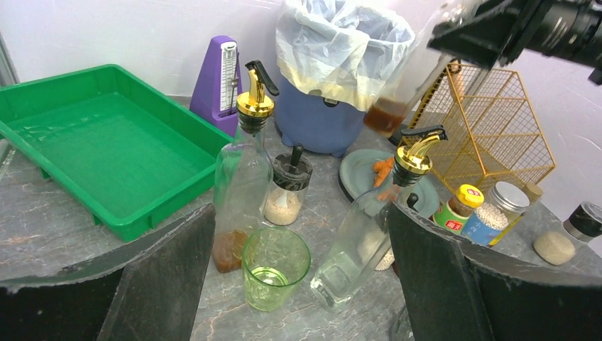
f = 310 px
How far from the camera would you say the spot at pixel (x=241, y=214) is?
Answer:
Roughly 35.1 cm.
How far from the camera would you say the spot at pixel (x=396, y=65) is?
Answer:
Roughly 51.3 cm.
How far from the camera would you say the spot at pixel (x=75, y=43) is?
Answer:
Roughly 59.6 cm.
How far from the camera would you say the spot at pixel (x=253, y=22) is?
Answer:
Roughly 66.8 cm.
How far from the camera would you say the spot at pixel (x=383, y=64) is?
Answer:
Roughly 50.4 cm.
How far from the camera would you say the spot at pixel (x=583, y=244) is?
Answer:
Roughly 57.7 cm.
